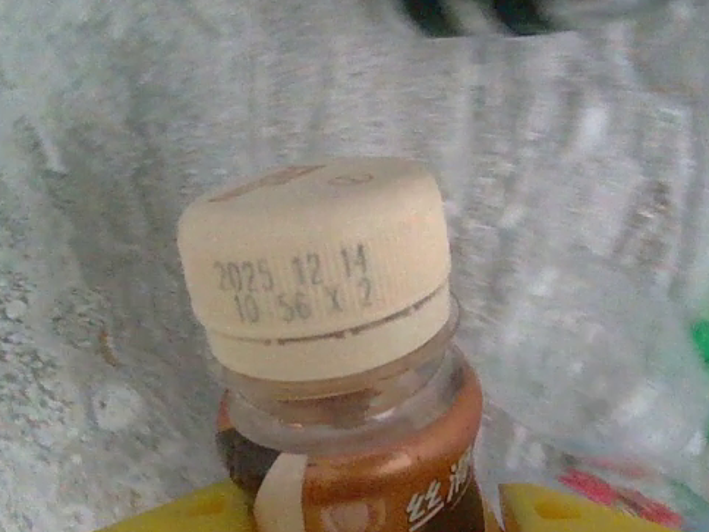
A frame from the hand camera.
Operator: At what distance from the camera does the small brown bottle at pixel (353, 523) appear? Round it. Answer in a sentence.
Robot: Looking through the camera, the small brown bottle at pixel (353, 523) is about 7 cm away.
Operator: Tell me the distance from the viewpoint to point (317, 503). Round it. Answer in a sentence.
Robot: The distance from the camera to point (317, 503) comes out to 7 cm.
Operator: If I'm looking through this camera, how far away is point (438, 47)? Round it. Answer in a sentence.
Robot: Point (438, 47) appears at a camera distance of 15 cm.
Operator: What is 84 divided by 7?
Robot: 84 divided by 7 is 12.
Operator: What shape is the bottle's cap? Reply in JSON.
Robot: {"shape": "short cylinder"}
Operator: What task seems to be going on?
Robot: A gripper with yellow fingers seems to be grasping or holding a capped drink bottle.
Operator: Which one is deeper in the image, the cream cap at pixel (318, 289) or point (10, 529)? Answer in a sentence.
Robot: Comparing point (10, 529) with the cream cap at pixel (318, 289), the object at greater depth is point (10, 529).
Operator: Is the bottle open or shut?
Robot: Shut, with its cap on
